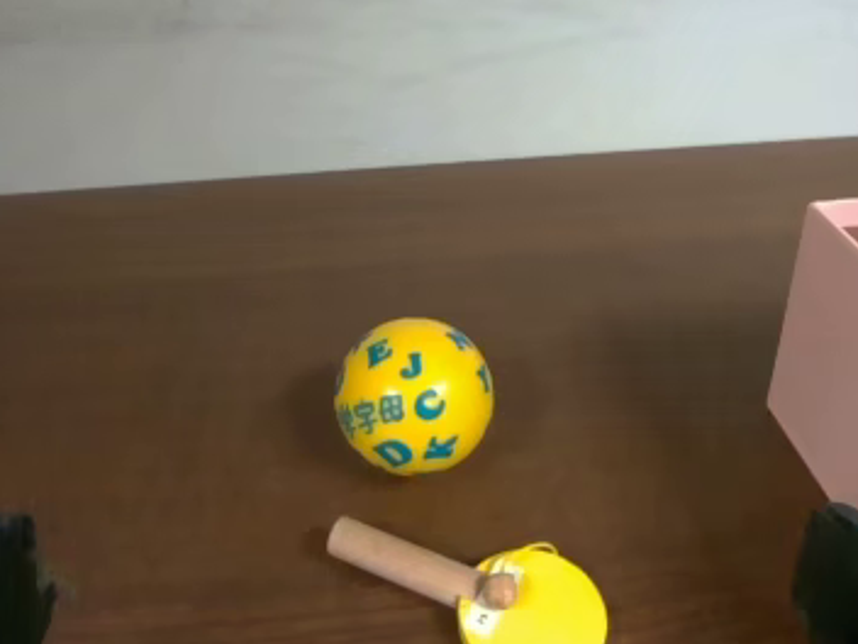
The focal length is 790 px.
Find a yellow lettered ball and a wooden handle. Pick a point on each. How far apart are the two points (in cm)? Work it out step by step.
Yellow lettered ball: pixel (413, 389), depth ≈ 32.0 cm
Wooden handle: pixel (444, 581), depth ≈ 27.5 cm
Gap in the image plane ≈ 6.2 cm
Depth gap = 32.0 - 27.5 = 4.5 cm
Distance = √(gap in the image plane² + depth gap²) = √(6.2² + 4.5²) = 7.7 cm
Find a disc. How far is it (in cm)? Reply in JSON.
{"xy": [532, 642], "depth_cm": 25.6}
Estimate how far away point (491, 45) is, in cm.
57.8
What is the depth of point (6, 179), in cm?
61.0
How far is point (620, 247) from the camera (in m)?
0.498
